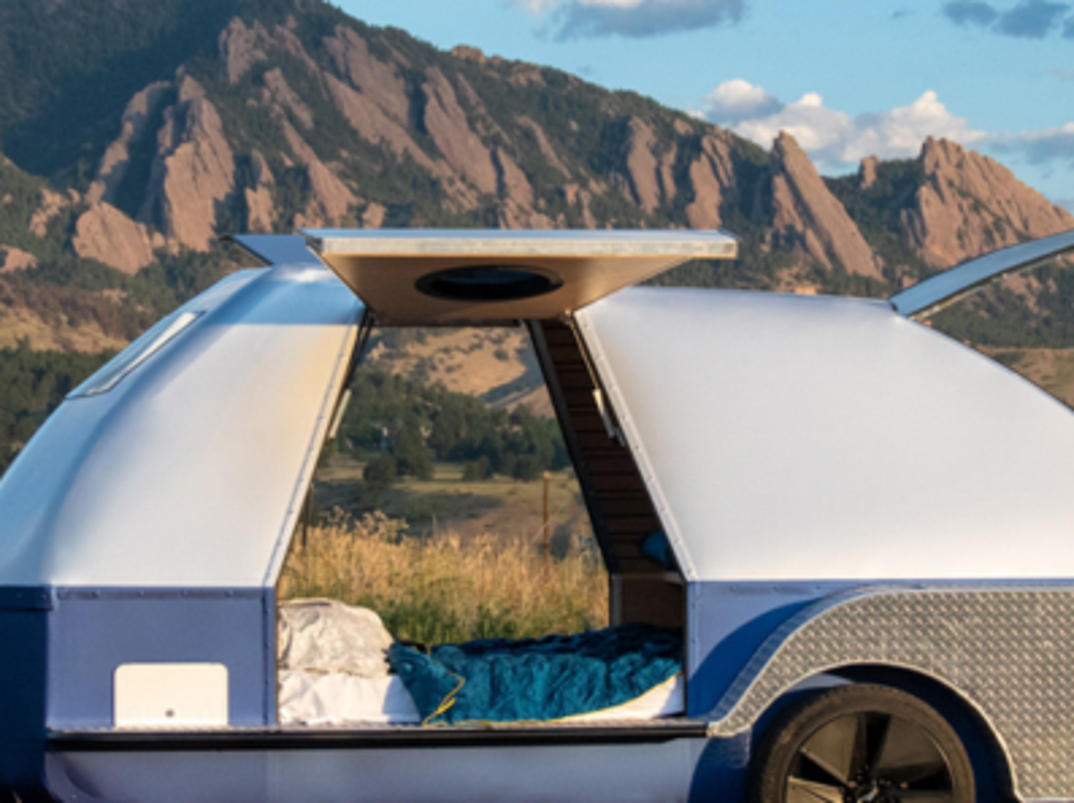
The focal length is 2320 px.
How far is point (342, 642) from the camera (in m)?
7.621
